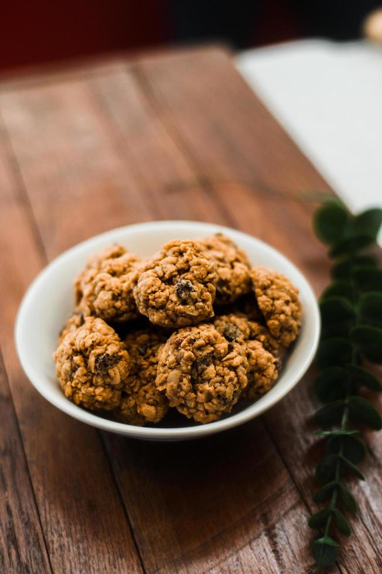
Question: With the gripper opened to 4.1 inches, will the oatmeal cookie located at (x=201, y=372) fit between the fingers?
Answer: yep

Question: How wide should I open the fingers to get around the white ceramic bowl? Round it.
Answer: roughly 7 inches

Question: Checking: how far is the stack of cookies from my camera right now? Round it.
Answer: roughly 16 inches

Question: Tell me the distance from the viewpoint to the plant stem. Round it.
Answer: roughly 18 inches

